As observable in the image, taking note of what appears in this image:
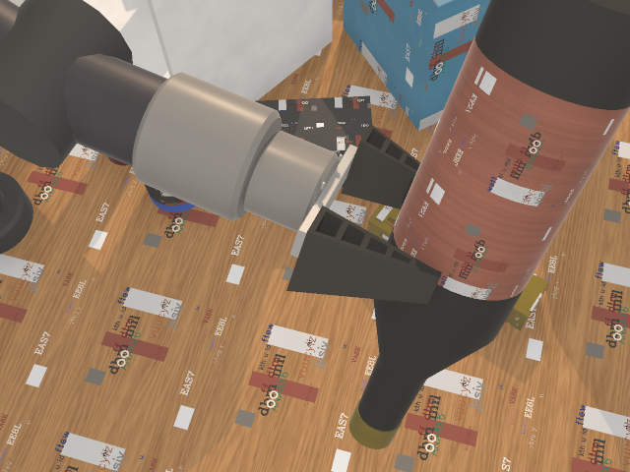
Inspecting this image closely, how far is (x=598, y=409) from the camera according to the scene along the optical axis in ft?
2.381

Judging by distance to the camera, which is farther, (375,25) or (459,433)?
(375,25)

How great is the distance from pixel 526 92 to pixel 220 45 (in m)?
0.503

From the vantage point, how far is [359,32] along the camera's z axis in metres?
0.899

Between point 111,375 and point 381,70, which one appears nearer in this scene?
point 111,375

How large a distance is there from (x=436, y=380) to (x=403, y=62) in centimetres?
33.1

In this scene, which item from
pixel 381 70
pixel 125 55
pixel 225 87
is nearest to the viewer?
pixel 125 55

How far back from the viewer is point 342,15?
95.1cm

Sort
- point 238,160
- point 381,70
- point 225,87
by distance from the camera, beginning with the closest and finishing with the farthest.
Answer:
point 238,160, point 225,87, point 381,70

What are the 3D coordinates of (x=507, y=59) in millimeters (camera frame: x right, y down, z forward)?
(81, -74, 327)

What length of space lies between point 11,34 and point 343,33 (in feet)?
1.902

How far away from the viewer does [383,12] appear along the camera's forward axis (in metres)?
0.812

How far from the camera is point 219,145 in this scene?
1.295ft

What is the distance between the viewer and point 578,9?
30.3cm

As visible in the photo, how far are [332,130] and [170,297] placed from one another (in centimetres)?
23.5

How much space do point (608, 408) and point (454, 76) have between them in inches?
14.21

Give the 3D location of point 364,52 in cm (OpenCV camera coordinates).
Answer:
(5.8, -21.5, 91.2)

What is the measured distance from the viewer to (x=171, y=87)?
405 mm

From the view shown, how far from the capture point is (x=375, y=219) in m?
0.779

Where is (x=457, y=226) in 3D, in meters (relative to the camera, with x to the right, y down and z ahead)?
(0.067, -0.004, 0.368)

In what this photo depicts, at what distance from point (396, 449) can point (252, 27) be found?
439 millimetres

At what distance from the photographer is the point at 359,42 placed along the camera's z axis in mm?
913

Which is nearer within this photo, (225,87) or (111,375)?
(111,375)
